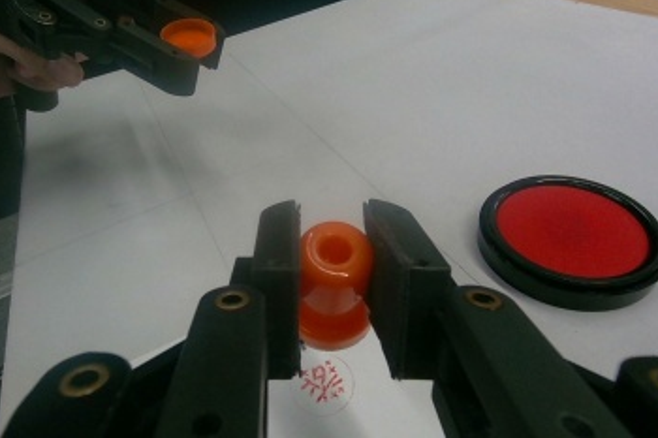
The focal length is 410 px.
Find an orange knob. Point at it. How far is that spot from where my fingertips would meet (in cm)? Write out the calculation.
Where the fingertips would meet: pixel (328, 235), depth ≈ 11.2 cm
Orange knob: pixel (337, 254), depth ≈ 8.6 cm
Forward = object depth − fingertip depth = 8.6 − 11.2 = -2.6 cm
Right of the fingertips ≈ 0.0 cm
Down from the fingertips ≈ 0.2 cm
Straight-line distance = √(forward² + right² + down²) = √((-2.6)² + 0.0² + 0.2²) = 2.6 cm
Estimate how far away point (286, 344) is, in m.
0.07
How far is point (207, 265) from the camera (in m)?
0.21
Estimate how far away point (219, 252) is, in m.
0.21
